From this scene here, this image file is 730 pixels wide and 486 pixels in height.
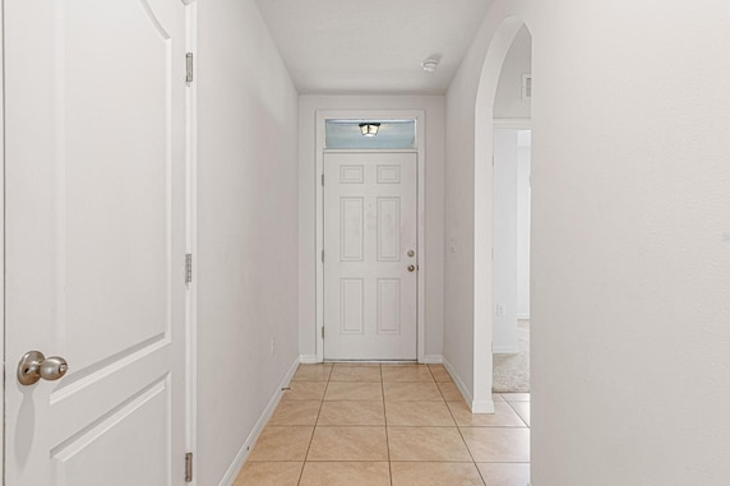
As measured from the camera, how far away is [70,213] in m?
1.05

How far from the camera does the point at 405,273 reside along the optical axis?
4626 millimetres

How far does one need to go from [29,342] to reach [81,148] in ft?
1.44

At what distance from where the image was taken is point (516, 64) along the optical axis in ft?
12.7

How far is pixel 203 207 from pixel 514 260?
157 inches

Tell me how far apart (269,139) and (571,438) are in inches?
94.8

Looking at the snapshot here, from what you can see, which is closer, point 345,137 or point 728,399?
point 728,399

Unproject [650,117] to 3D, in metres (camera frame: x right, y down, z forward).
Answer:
(0.70, -0.31, 1.18)

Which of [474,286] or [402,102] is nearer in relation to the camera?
[474,286]

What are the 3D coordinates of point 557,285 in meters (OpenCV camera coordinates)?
(0.72, 0.16, 1.80)

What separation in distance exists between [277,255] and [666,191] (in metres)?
2.67

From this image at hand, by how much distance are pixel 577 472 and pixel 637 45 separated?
1342 mm

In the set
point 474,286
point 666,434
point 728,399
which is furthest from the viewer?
point 474,286

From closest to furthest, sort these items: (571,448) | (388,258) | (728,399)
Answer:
(728,399) < (571,448) < (388,258)

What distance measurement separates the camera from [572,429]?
167 centimetres

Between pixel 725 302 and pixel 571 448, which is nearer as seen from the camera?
pixel 725 302

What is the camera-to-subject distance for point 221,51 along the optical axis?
6.78 ft

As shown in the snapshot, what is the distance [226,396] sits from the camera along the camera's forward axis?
214cm

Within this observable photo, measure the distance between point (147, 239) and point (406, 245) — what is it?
11.1ft

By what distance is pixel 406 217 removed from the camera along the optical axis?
460 cm

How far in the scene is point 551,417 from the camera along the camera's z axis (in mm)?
1856

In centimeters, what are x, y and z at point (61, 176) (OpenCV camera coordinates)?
(-65, -14, 102)

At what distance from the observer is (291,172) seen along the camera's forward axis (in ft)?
13.4
